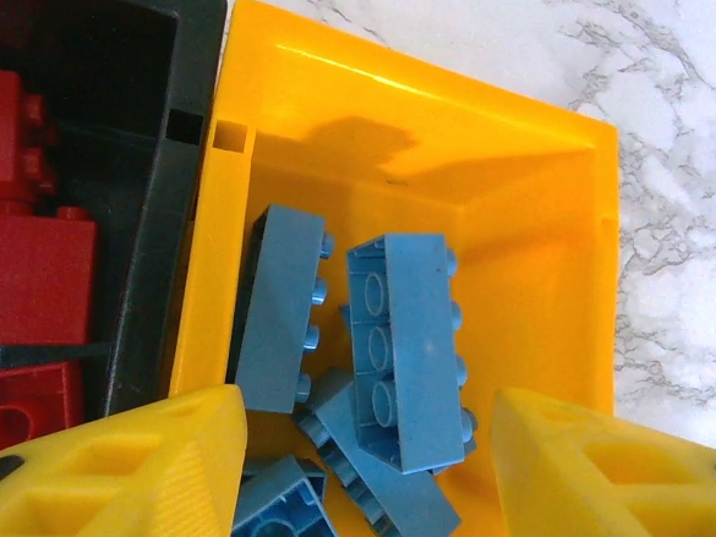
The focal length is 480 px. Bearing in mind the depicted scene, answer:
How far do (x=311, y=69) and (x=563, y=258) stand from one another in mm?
98

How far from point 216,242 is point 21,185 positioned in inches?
2.93

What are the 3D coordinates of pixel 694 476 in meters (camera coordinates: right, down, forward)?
(0.043, 0.027, 0.061)

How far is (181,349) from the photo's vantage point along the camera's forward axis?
0.098 meters

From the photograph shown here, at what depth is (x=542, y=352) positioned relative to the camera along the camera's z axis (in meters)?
0.157

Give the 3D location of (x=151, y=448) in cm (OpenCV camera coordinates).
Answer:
(-3.0, 2.7, 7.1)

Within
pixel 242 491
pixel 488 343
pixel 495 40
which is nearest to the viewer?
pixel 242 491

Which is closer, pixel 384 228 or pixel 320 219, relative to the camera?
pixel 320 219

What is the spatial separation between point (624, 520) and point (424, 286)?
83 millimetres

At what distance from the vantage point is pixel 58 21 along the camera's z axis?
0.363 ft

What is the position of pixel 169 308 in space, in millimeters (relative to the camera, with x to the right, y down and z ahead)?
(-40, 9, 102)

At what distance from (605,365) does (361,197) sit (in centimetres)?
10.8

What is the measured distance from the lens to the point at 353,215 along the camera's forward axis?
19.5cm

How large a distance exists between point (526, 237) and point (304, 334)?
0.085 m

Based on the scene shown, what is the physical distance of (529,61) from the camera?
24.2 centimetres

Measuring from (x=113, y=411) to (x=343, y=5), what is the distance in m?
0.190

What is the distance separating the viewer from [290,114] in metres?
0.143

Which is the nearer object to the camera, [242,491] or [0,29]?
[0,29]

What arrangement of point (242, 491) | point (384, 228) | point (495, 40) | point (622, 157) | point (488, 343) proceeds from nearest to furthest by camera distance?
point (242, 491)
point (488, 343)
point (384, 228)
point (495, 40)
point (622, 157)

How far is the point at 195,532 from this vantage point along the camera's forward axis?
72 mm

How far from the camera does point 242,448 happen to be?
0.095m

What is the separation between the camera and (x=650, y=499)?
0.187 feet
